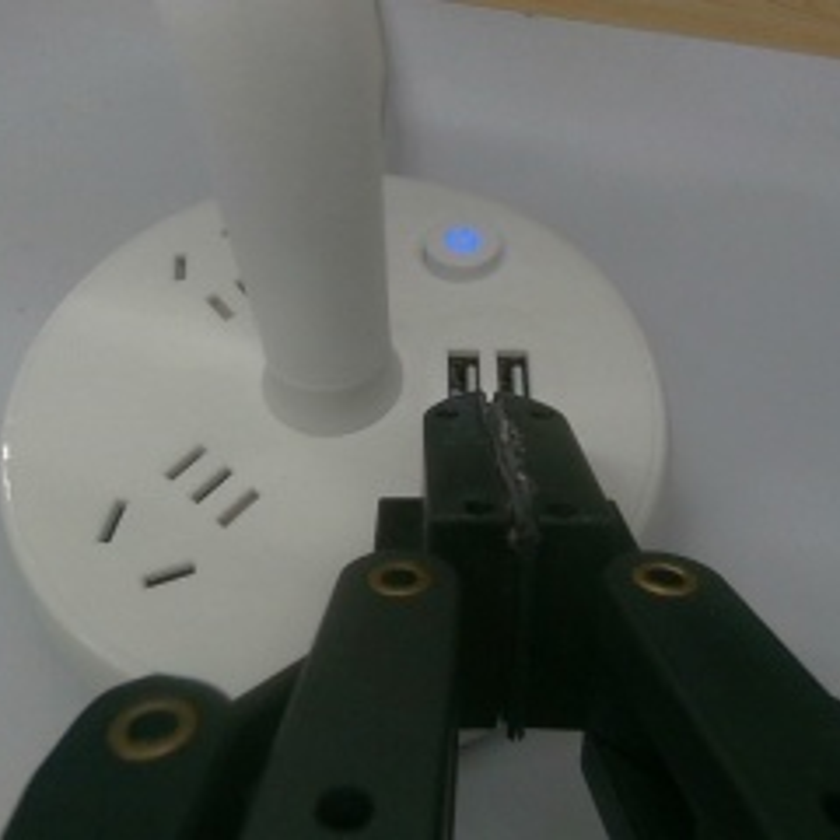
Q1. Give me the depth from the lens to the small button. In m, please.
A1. 0.149

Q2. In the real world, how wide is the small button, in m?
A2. 0.015

